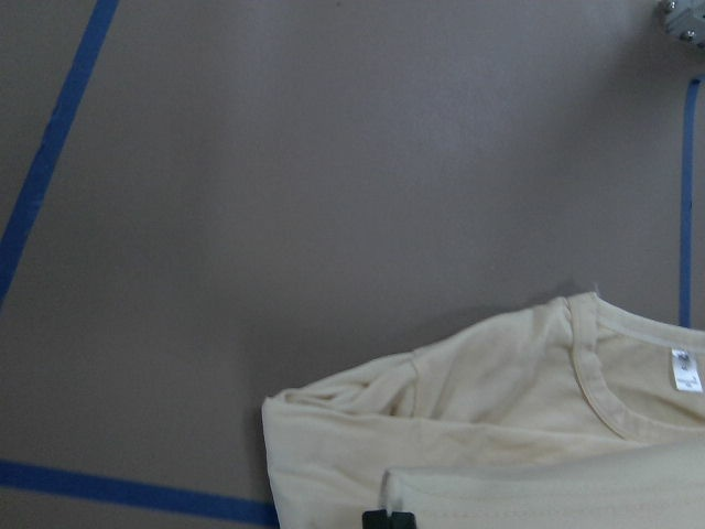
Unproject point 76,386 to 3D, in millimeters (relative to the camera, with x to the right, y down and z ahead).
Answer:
(-125, 54, 231)

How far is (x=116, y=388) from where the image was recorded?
236 millimetres

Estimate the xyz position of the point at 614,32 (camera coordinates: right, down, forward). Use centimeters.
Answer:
(19.6, -17.7, 38.3)

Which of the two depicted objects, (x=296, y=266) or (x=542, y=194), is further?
(x=542, y=194)

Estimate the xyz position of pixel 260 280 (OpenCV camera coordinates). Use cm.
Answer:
(-4.8, 0.7, 26.7)

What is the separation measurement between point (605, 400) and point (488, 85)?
21.3 centimetres

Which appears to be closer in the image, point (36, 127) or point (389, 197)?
point (36, 127)

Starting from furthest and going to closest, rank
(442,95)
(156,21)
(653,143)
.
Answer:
(653,143) → (442,95) → (156,21)

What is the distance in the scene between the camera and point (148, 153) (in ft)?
0.86

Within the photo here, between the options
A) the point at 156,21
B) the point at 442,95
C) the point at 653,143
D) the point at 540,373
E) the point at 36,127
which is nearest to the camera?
the point at 36,127

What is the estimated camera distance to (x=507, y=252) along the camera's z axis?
31.6 centimetres

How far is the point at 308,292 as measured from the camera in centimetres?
27.4

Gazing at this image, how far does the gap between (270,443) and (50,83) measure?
21.0 cm

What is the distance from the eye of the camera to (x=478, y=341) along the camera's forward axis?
0.966 ft

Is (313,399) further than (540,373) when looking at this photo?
No

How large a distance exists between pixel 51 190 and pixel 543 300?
279 mm

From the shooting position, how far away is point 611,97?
1.212ft

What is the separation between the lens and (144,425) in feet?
0.78

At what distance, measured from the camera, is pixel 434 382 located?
0.28 meters

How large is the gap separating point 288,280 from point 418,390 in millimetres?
92

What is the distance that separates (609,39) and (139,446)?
411 millimetres

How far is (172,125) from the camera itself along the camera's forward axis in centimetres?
27.0

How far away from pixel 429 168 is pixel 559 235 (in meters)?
0.10
